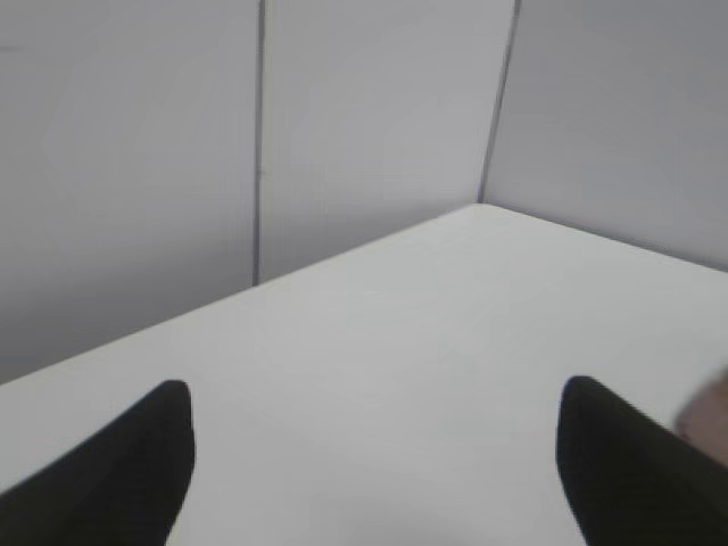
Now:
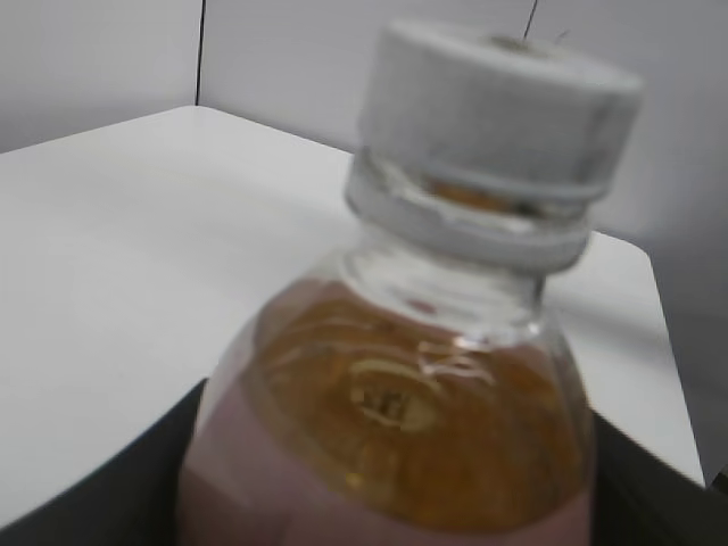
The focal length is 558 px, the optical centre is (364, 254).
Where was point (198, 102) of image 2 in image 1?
[482, 200]
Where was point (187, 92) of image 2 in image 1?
[472, 193]
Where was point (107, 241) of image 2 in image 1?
[442, 317]
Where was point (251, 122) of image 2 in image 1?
[528, 216]
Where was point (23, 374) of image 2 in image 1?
[415, 409]
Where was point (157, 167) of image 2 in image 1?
[462, 259]
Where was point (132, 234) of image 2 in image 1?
[458, 313]
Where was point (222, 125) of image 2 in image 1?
[504, 220]
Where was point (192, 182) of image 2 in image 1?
[492, 271]
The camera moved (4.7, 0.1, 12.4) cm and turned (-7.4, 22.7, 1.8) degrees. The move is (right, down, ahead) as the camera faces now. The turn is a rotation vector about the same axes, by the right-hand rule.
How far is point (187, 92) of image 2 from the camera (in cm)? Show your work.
In image 1: (472, 193)
Lens distortion: small
Corrected for the turn = (472, 193) rotated by (7.4, -22.7, -1.8) degrees = (244, 117)
Disparity in x = 244 - 187 = 57 px
Pixels from centre = 244 - 364 = -120 px
Depth = (focal length * move right - pixels from centre * move ahead) / disparity = (558 * 4.7 - (-120) * 12.4) / 57 = (2622.6 - (-1488)) / 57 = 4110.6 / 57 = 72.1 cm
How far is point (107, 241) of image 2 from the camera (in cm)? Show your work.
In image 1: (442, 317)
Lens distortion: small
Corrected for the turn = (442, 317) rotated by (7.4, -22.7, -1.8) degrees = (218, 245)
Disparity in x = 218 - 107 = 111 px
Pixels from centre = 218 - 364 = -146 px
Depth = (focal length * move right - pixels from centre * move ahead) / disparity = (558 * 4.7 - (-146) * 12.4) / 111 = (2622.6 - (-1810.4)) / 111 = 4433 / 111 = 39.9 cm
